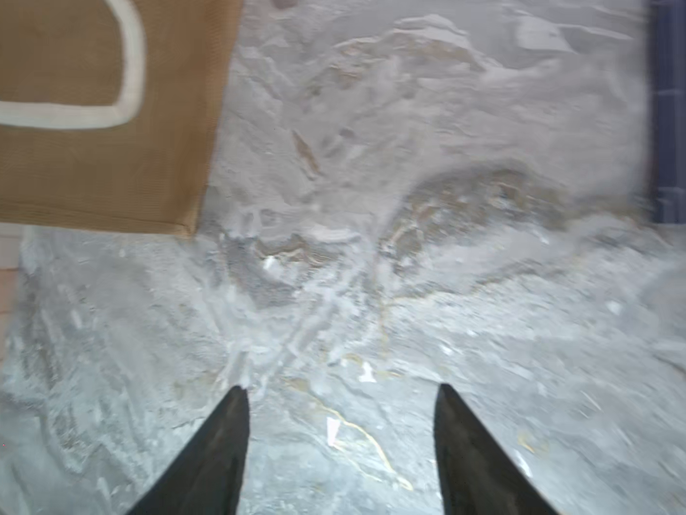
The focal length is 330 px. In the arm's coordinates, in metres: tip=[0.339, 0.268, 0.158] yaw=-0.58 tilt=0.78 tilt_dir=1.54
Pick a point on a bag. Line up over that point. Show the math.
Bag: at (46, 158)
Spot straight below the gripper: (444, 336)
Gap right in the image ≈ -0.239 m
Gap up in the image ≈ 0.111 m
Image right, in the arm's axes = (cos(yaw), sin(yaw)) = (cos(-0.58), sin(-0.58)) = (0.836, -0.548)
Image up, in the arm's axes = (-sin(yaw), cos(yaw)) = (0.548, 0.836)
Move = gap right × image right + gap up × image up = -0.239 × (0.836, -0.548) + 0.111 × (0.548, 0.836) = (-0.139, 0.224) m
New position = tip + move = (0.339, 0.268) + (-0.139, 0.224) = (0.200, 0.492) m
Distance to move = √((-0.139)² + 0.224²) = 0.264 m
Lined up already (within 0.02 m)? 0.264 ≥ 0.02, so no
